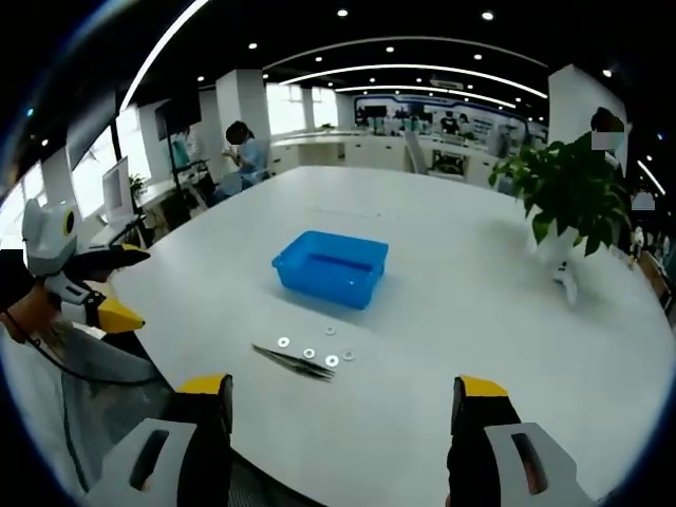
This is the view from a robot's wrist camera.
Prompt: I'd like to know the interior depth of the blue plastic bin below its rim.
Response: 4.9 centimetres.

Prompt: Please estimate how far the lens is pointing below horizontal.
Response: 34°.

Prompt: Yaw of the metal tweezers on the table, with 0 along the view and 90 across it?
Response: 69°.

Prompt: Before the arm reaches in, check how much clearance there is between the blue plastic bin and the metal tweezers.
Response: 10.3 centimetres.

